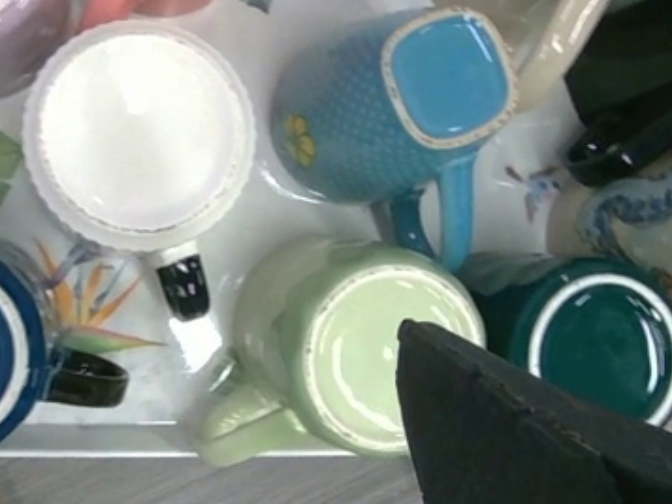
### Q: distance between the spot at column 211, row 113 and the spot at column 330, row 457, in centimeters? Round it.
20 centimeters

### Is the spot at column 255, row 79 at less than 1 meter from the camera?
yep

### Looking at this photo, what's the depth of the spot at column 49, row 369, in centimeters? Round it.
29 centimeters

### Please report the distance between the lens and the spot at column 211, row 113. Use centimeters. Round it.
29 centimeters

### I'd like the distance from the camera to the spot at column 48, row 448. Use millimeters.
352 millimeters

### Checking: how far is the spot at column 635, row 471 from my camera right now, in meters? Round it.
0.08 meters

